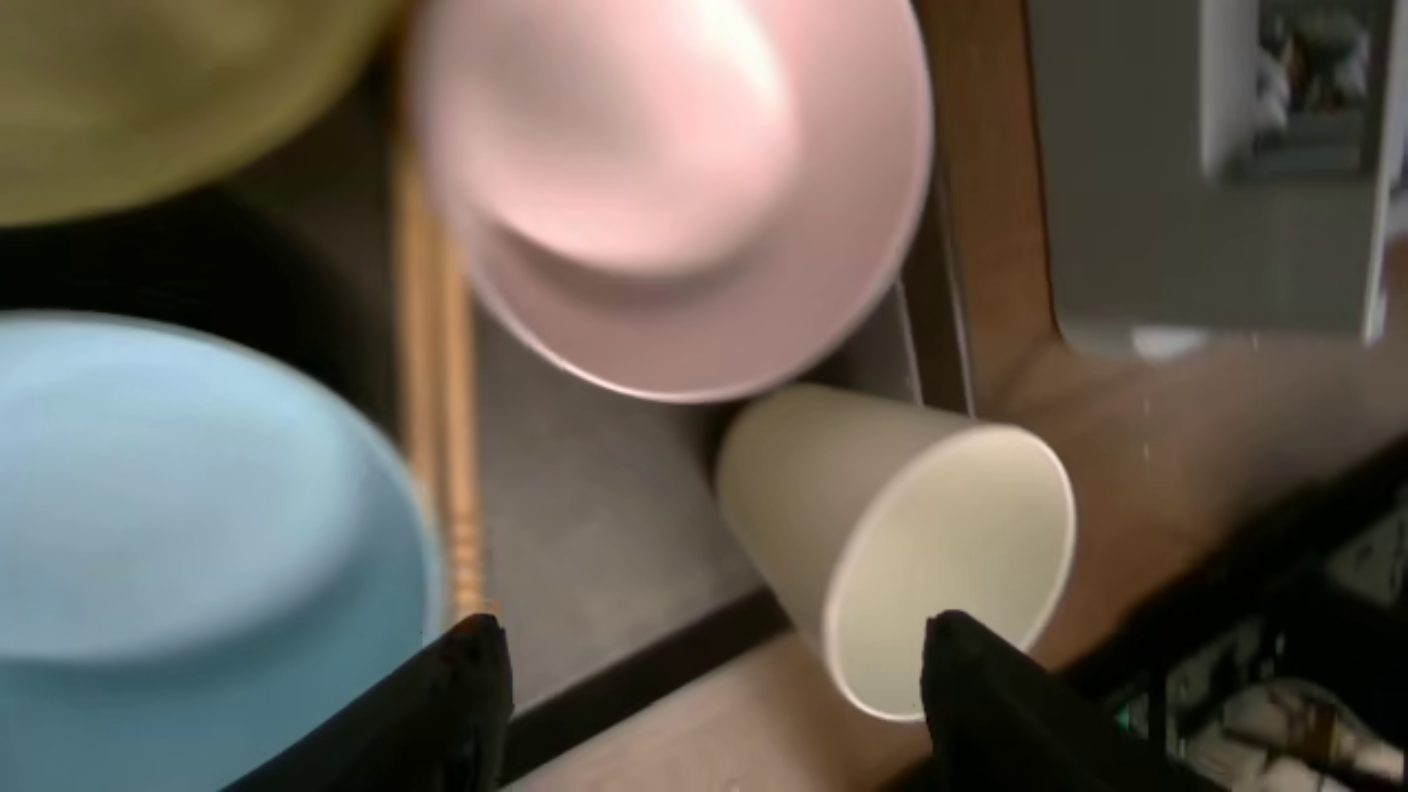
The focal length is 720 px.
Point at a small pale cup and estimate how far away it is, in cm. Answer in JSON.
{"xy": [903, 548], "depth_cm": 21.0}
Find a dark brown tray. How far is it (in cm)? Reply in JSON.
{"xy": [570, 529], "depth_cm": 21.9}
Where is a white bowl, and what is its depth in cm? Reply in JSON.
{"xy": [669, 179], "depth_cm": 20.1}
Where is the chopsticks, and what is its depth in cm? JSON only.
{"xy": [430, 397], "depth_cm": 19.1}
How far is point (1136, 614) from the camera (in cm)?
36.7
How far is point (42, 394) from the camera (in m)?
0.153
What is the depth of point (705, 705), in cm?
26.0
